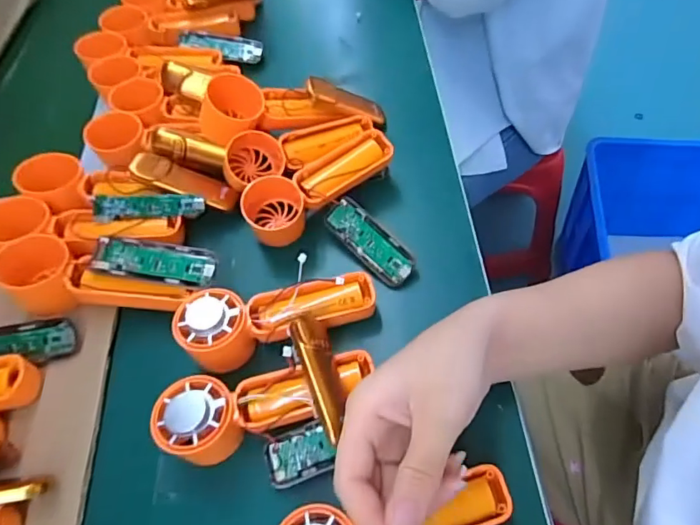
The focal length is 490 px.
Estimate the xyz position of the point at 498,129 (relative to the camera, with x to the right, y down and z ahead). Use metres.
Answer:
(0.223, -0.200, 0.701)

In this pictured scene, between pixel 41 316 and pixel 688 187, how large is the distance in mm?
1034

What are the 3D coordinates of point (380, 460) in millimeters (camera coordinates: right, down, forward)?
(18, 104, 267)

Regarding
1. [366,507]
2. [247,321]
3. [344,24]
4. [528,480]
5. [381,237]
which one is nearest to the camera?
[366,507]

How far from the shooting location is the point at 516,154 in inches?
28.24

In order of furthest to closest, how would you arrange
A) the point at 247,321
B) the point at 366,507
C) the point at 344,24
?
the point at 344,24 > the point at 247,321 > the point at 366,507

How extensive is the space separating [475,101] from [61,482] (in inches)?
24.60

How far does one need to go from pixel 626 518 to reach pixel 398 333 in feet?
0.846

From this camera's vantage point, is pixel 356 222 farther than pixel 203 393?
Yes

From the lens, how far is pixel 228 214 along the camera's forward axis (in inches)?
16.70

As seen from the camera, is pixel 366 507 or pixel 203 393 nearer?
pixel 366 507

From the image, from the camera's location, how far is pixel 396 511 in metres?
0.227

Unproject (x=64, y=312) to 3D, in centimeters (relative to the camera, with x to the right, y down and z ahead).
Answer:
(-19.8, 3.4, 38.9)

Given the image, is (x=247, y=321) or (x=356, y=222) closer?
(x=247, y=321)

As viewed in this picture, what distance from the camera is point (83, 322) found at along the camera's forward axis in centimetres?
38.8

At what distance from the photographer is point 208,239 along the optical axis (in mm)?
419

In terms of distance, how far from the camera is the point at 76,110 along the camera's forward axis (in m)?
0.655

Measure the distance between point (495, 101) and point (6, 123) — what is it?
593mm

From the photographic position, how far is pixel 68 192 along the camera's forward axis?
41.4 centimetres

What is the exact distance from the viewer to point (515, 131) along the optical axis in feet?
2.303

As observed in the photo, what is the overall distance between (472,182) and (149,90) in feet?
1.440

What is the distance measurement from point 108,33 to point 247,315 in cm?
34.9

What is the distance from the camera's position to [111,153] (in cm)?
43.6
